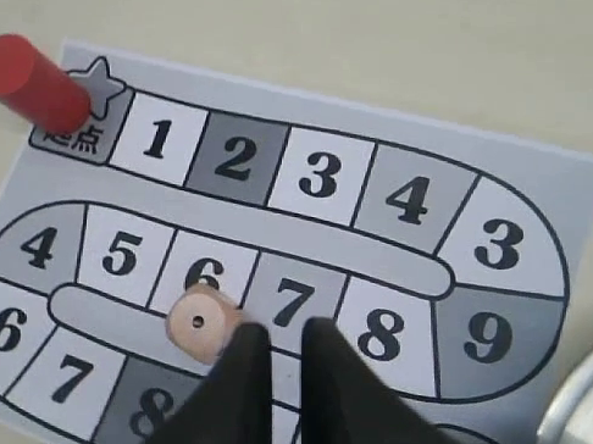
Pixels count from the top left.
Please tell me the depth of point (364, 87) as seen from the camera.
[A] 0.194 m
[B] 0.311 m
[B]
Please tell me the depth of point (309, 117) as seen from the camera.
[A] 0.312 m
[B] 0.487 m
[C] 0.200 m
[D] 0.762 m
[A]
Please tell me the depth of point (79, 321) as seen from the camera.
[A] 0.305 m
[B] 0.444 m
[A]
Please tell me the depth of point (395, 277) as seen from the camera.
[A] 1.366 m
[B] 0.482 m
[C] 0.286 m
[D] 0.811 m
[C]
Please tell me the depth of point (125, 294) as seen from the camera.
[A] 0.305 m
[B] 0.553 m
[A]
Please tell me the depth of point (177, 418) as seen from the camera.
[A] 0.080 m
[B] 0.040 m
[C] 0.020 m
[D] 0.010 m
[A]
